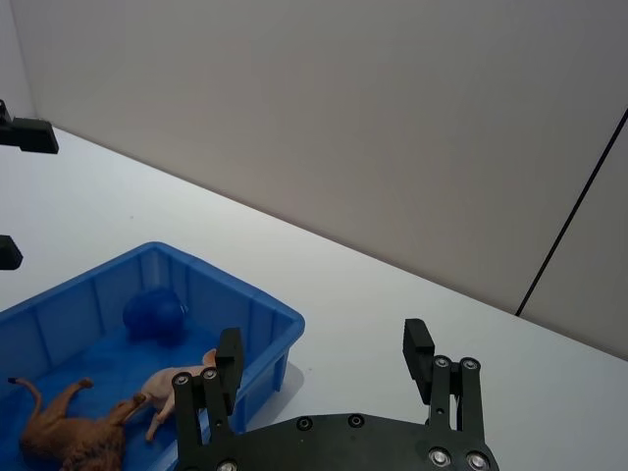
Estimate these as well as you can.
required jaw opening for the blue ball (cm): 5.4
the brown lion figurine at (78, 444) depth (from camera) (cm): 23.1
